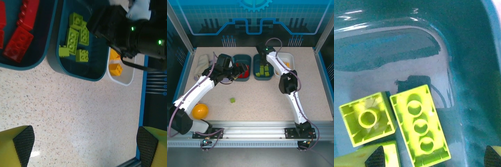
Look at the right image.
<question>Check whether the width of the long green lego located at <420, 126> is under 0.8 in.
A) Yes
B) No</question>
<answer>B</answer>
